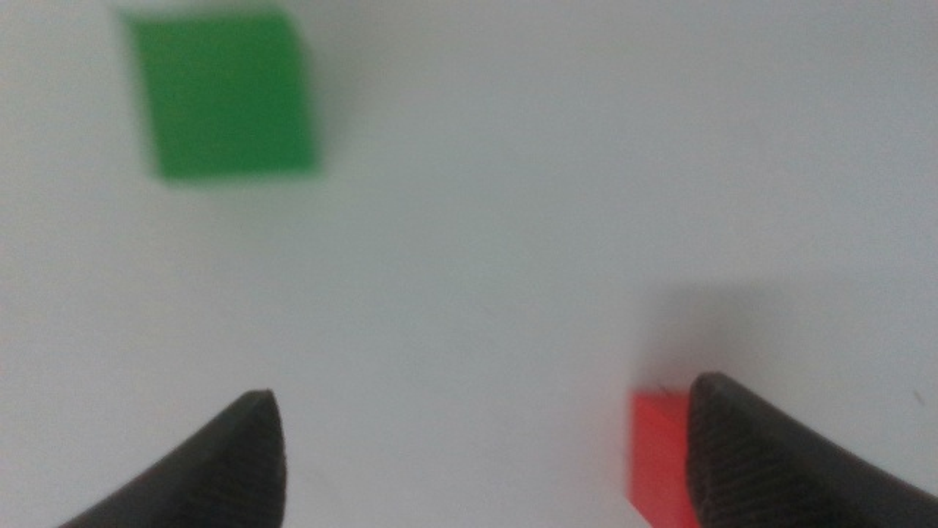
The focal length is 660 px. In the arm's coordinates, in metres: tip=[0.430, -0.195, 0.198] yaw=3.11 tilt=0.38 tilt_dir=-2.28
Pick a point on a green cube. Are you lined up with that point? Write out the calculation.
Green cube: pixel (220, 59)
Spot straight below the gripper: (386, 311)
Offset right in the picture ≈ -0.055 m
Offset up in the picture ≈ 0.092 m
Picture right, in the arm's axes = (cos(yaw), sin(yaw)) = (cos(3.11), sin(3.11)) = (-1.000, 0.032)
Picture up, in the arm's axes = (-sin(yaw), cos(yaw)) = (-0.032, -1.000)
Move = offset right · picture right + offset up · picture up = -0.055 · (-1.000, 0.032) + 0.092 · (-0.032, -1.000) = (0.052, -0.094) m
Goal = tip + move = (0.430, -0.195) + (0.052, -0.094) = (0.482, -0.289) m
Length of the move = √(0.052² + (-0.094)²) = 0.107 m
Lined up (within 0.02 m)? 0.107 ≥ 0.02, so no
